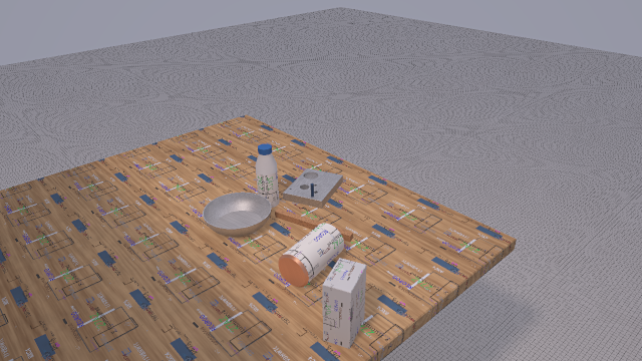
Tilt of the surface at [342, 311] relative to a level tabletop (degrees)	90 deg
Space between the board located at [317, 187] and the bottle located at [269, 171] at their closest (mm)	10 mm
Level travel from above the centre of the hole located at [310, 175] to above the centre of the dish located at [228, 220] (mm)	232 mm
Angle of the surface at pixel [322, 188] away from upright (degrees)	90 deg
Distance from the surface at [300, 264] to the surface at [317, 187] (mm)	329 mm
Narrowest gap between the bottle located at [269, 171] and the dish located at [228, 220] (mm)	9 mm
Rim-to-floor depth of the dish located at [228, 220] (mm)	34 mm
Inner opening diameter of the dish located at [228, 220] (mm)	138 mm
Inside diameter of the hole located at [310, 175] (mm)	36 mm
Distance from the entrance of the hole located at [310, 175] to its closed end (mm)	7 mm
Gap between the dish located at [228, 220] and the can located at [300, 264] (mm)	109 mm
